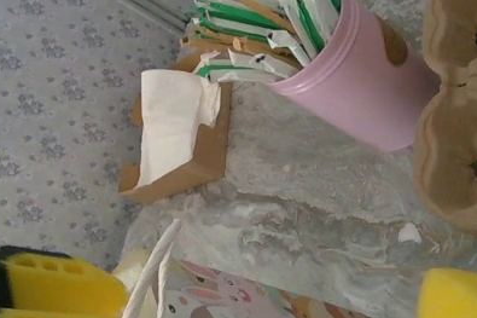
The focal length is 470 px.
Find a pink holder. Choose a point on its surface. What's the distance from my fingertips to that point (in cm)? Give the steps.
Where the fingertips would meet: pixel (188, 295), depth ≈ 9.3 cm
Pink holder: pixel (367, 85), depth ≈ 39.5 cm
Ahead = object depth − fingertip depth = 39.5 − 9.3 = 30.2 cm
Right of the fingertips ≈ 15.4 cm
Down from the fingertips ≈ -6.2 cm
Total distance = √(ahead² + right² + down²) = √(30.2² + 15.4² + (-6.2)²) = 34.5 cm
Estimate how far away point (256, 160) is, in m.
0.626
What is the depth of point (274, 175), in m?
0.586
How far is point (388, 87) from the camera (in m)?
0.403
